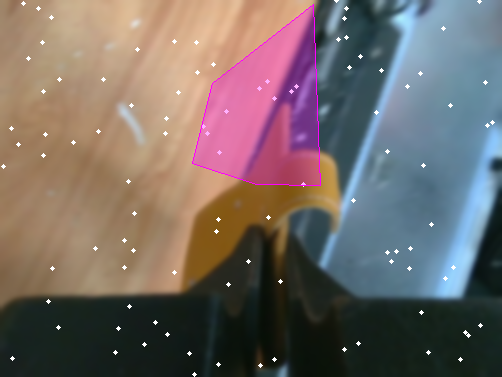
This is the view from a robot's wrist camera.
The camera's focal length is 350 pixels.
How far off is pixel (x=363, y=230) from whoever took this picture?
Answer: Maybe 45.2 cm.
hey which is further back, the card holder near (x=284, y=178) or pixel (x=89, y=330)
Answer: The card holder near (x=284, y=178) is further.
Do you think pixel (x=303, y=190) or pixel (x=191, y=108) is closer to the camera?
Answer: Pixel (x=303, y=190) is closest.
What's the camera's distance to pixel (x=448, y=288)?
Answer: Estimated at 63.9 cm.
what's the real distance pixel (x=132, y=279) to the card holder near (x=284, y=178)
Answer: Roughly 21.6 cm.
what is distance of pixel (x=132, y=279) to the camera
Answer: 28.9 cm or so.
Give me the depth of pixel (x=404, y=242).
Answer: It's roughly 51.7 cm from the lens.
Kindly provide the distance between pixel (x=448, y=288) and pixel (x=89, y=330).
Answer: Straight line: 74.6 cm.
